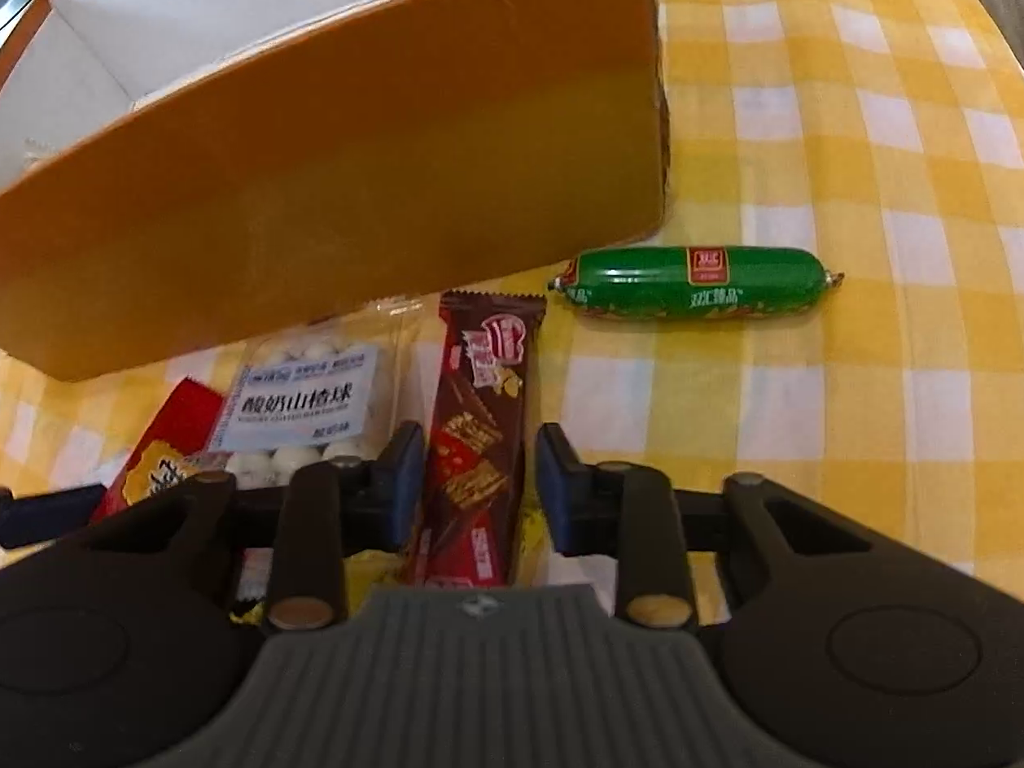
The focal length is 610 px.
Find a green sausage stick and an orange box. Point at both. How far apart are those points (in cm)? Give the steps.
Green sausage stick: at (619, 282), depth ~ 18.4 cm
Orange box: at (370, 65), depth ~ 13.3 cm
Difference in the image plane ~ 8.4 cm
Depth difference = 18.4 - 13.3 = 5.1 cm
Total distance = sqrt(difference in the image plane**2 + depth difference**2) = sqrt(8.4**2 + 5.1**2) = 9.8 cm
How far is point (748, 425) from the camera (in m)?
0.170
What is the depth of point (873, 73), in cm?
21.9
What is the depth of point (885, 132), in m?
0.203
